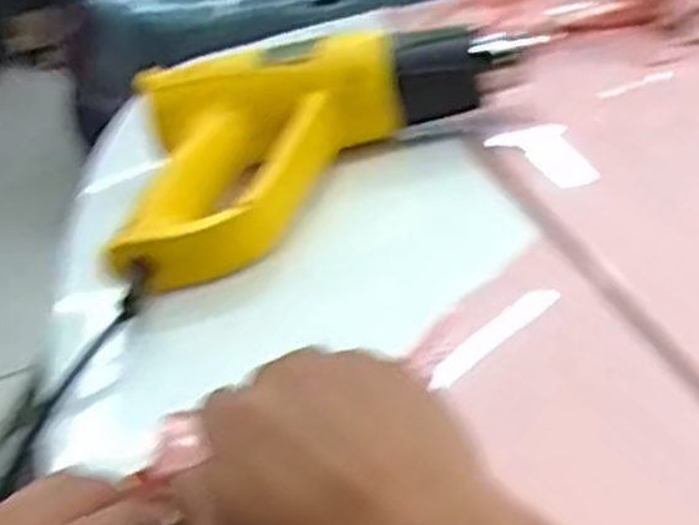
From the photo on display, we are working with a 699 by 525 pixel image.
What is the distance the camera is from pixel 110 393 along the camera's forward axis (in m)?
0.503

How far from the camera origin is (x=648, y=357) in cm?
42.3

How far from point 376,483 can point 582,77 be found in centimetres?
43.9

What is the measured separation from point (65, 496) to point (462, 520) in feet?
0.480

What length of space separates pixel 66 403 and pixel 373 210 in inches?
7.86

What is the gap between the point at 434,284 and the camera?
1.777 feet

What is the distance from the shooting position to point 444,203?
56.0 cm

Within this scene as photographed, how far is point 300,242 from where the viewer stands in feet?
1.872

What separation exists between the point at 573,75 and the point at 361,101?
15.6cm

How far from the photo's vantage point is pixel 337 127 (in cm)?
61.7

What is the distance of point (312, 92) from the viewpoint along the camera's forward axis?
0.616 metres

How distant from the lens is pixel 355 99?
624 mm

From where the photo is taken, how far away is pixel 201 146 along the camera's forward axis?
0.608 m

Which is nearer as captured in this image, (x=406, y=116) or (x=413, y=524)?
(x=413, y=524)

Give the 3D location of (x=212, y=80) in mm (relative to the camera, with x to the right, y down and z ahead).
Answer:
(-88, -117, 630)

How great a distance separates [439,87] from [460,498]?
386 millimetres

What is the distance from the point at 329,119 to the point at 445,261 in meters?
0.126

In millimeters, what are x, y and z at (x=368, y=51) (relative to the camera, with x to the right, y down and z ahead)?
(12, -134, 619)

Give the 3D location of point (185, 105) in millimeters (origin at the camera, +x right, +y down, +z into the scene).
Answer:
(-105, -101, 627)
